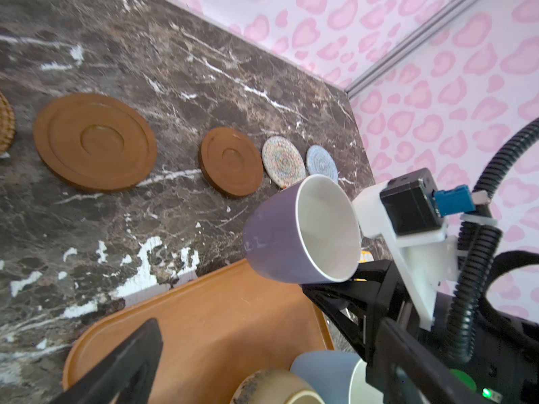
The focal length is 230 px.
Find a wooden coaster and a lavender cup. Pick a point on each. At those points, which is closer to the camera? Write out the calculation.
Wooden coaster: at (94, 138), depth ≈ 24.8 cm
Lavender cup: at (287, 231), depth ≈ 17.5 cm
Depths: 17.5 < 24.8
Answer: lavender cup
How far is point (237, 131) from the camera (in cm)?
37.6
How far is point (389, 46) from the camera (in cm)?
65.0
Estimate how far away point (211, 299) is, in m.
0.278
